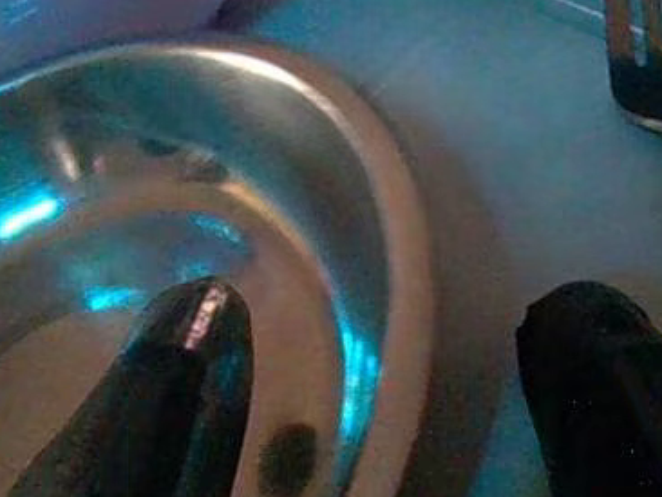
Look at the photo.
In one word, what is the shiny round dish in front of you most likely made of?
Metal

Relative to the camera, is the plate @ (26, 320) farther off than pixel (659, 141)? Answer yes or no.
Yes.

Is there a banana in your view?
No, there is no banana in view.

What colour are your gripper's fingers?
Your gripper's fingers are black.

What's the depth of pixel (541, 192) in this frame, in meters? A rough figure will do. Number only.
0.13

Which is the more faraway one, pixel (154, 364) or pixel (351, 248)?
pixel (351, 248)

